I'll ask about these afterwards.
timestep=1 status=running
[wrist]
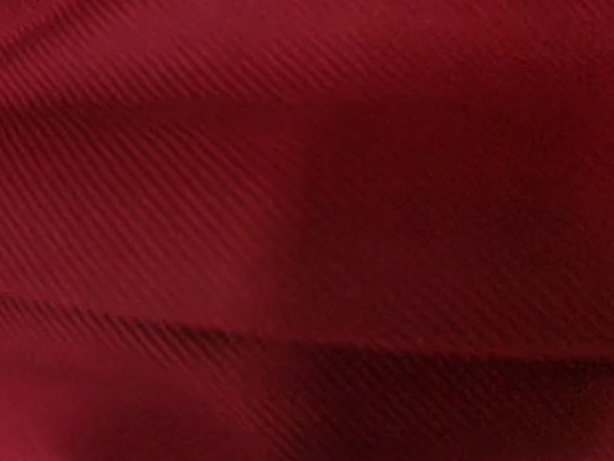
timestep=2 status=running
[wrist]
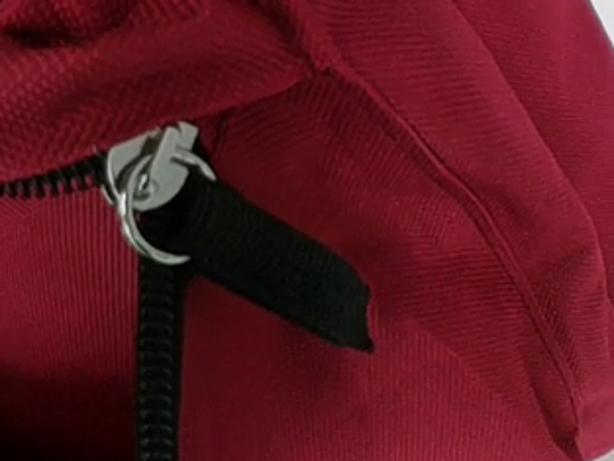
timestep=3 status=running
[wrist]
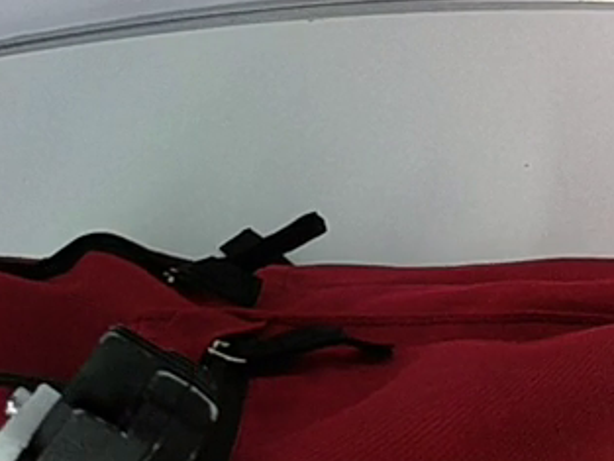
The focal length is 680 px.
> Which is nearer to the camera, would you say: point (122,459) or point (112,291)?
point (122,459)
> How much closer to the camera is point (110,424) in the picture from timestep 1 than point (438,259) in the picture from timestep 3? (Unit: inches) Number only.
12.1
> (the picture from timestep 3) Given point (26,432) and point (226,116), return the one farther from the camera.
point (226,116)
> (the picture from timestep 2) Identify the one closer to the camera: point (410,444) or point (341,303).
point (341,303)
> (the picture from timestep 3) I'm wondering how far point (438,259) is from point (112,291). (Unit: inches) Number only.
8.1
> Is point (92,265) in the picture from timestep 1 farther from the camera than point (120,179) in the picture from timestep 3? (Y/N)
N
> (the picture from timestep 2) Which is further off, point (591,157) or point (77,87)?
point (591,157)
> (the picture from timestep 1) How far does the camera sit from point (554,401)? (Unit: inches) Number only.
3.0
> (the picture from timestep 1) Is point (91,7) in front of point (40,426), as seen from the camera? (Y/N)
Y
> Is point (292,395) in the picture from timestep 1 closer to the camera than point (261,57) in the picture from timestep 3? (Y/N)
Y
